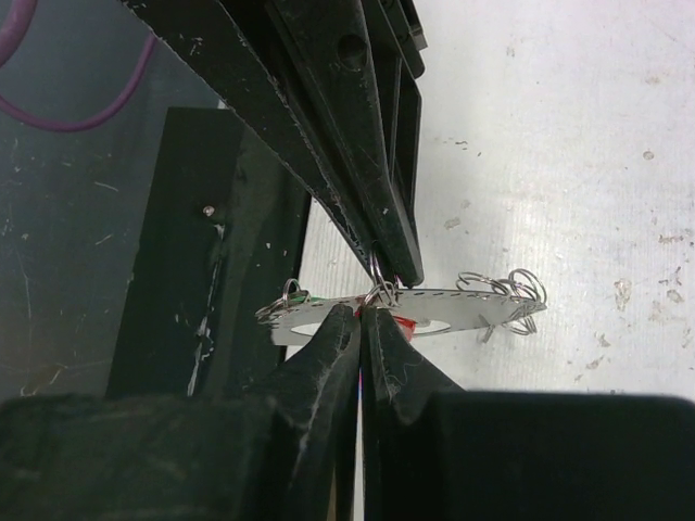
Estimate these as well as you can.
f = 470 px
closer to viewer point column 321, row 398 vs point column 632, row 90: point column 321, row 398
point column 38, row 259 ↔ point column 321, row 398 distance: 16.4 in
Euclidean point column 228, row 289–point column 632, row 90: 13.1 in
